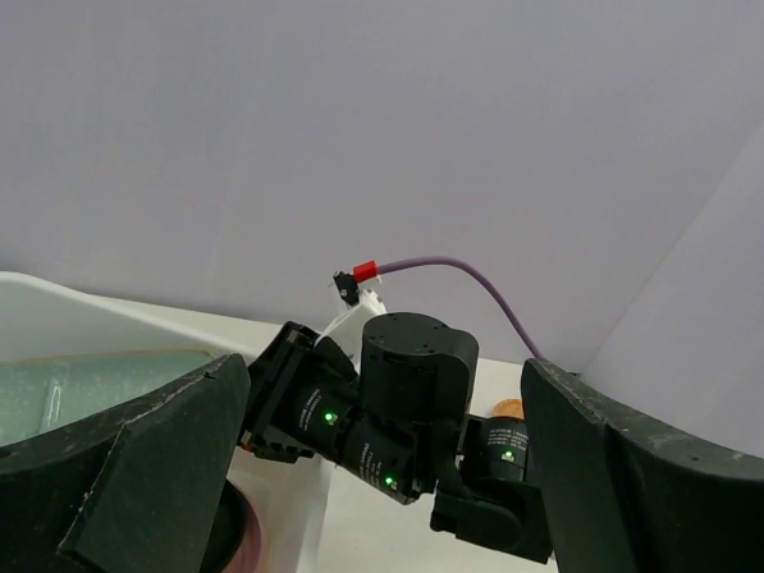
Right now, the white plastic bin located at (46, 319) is 17.6 inches from the gripper tips.
